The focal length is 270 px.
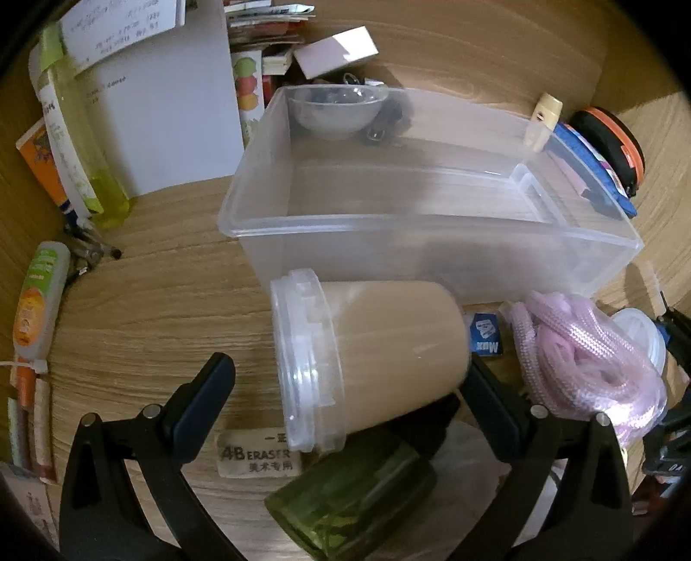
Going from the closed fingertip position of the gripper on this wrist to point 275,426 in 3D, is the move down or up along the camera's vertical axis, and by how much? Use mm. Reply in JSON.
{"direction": "down", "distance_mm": 36}

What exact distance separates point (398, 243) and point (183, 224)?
16.8 cm

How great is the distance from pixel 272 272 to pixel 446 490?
13.4 cm

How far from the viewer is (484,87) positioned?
0.853 ft

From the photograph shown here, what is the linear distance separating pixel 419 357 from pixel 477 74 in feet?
1.228

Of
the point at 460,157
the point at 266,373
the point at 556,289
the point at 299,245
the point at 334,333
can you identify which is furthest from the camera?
the point at 460,157

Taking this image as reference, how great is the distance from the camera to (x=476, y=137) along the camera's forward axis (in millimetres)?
202

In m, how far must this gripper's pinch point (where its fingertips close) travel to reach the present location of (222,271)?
0.090

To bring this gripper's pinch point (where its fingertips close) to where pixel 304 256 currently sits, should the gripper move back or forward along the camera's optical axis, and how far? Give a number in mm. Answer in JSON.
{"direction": "back", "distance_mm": 24}

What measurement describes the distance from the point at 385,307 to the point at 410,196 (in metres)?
0.145

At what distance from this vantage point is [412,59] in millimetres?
232

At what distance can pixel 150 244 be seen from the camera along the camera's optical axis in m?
0.164

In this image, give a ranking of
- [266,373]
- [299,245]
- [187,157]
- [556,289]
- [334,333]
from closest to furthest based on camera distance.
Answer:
[334,333] → [299,245] → [266,373] → [556,289] → [187,157]

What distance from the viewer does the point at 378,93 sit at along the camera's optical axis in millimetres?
173

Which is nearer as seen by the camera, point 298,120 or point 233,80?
point 233,80

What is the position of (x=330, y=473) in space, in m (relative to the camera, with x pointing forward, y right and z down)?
(0.073, -0.005, 0.067)

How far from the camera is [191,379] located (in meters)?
0.117

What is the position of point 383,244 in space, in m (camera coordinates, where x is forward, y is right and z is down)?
(0.102, 0.015, -0.013)

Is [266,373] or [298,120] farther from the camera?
[298,120]

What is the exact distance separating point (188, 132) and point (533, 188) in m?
0.331

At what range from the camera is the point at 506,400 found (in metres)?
0.070

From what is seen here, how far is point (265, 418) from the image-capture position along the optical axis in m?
0.111

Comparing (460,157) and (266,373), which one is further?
(460,157)

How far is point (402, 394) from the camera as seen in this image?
3.08 inches

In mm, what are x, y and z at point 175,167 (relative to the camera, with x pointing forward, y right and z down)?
(189, -153, -101)

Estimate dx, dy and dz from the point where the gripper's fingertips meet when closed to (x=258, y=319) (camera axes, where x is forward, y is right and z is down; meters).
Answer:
(0.009, -0.048, -0.013)

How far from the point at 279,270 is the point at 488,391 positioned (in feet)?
0.321
